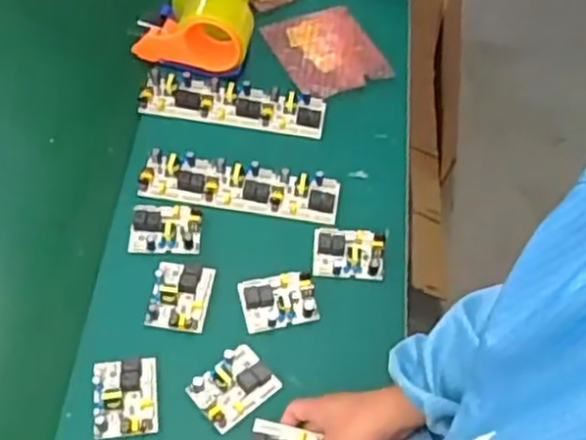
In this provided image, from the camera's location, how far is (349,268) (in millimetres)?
833

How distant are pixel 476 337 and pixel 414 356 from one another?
0.251 ft

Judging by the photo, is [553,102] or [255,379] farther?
[553,102]

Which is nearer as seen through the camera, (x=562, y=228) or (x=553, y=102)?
(x=562, y=228)

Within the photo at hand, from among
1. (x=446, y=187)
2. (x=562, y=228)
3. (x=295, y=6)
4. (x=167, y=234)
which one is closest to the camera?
(x=562, y=228)

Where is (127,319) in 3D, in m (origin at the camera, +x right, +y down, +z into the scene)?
(-0.180, 0.109, 0.786)

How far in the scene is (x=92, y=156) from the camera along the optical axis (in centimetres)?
93.4

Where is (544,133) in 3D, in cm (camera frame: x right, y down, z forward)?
(79.5, -27.2, 227.7)

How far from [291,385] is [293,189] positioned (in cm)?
25.0

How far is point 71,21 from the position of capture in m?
1.105

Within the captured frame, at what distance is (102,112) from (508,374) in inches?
27.79

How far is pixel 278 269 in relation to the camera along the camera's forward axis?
2.735 ft

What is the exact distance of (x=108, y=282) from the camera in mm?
820

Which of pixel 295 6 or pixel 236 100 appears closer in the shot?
pixel 236 100

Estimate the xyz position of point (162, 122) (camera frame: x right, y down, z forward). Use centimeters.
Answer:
(-16.9, -12.5, 94.0)

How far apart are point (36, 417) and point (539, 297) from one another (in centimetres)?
59.9

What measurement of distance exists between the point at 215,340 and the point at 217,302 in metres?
0.050

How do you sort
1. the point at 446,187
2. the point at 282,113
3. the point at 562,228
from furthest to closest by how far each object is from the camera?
the point at 446,187 > the point at 282,113 > the point at 562,228

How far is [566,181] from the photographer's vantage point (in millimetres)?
2362

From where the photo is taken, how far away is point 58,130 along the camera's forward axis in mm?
956

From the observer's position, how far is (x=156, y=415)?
0.724 metres

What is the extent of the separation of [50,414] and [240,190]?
33.5 cm

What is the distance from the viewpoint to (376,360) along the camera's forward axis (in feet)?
2.568
